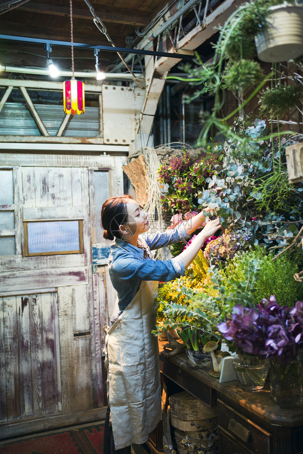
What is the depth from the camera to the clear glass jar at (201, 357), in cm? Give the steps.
Opposite edges: (186, 358), (211, 358)
Physical size across the line of sight ≈ 12.7 cm
Apparent size = 211 − 186 = 25 px
Focal length ≈ 350 px
Depth = focal length × physical size ÷ apparent size = 350 × 12.7 ÷ 25 = 177.8 cm
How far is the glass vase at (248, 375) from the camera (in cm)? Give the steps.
Opposite edges: (232, 364), (269, 364)
Physical size across the line of sight ≈ 14.6 cm
Apparent size = 269 − 232 = 37 px
Depth = focal length × physical size ÷ apparent size = 350 × 14.6 ÷ 37 = 138.1 cm
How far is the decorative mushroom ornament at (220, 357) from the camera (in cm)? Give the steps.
Opposite edges: (229, 352), (218, 371)
Physical size across the line of sight ≈ 9.9 cm
Apparent size = √((229 − 218)² + (371 − 352)²) = 22 px
Depth = focal length × physical size ÷ apparent size = 350 × 9.9 ÷ 22 = 157.5 cm
